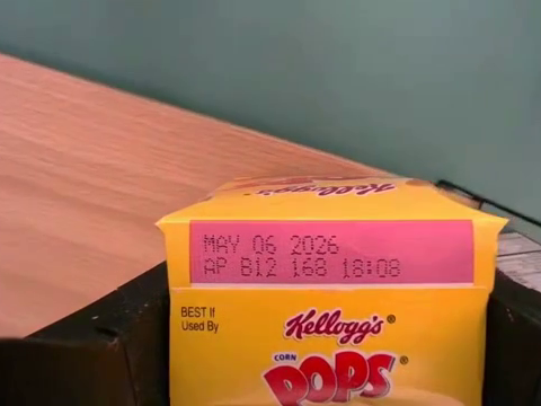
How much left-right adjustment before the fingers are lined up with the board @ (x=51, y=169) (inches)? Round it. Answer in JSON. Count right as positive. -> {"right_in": -5}
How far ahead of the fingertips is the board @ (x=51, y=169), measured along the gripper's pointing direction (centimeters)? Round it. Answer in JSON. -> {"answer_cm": 10}
